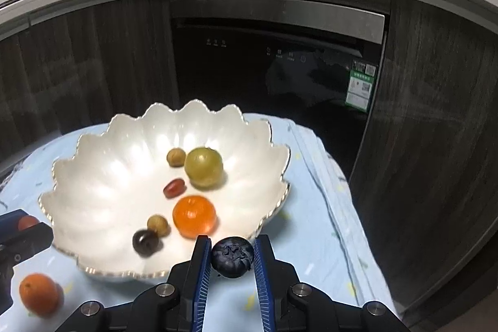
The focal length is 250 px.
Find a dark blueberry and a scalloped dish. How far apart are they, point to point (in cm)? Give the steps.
Dark blueberry: pixel (231, 256), depth ≈ 10.8 cm
Scalloped dish: pixel (107, 190), depth ≈ 31.0 cm
Offset across the image ≈ 16.9 cm
Depth offset = 31.0 - 10.8 = 20.2 cm
Straight-line distance = √(offset across the image² + depth offset²) = √(16.9² + 20.2²) = 26.3 cm
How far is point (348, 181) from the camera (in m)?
0.482
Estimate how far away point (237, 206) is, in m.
0.282
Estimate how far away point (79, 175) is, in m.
0.289
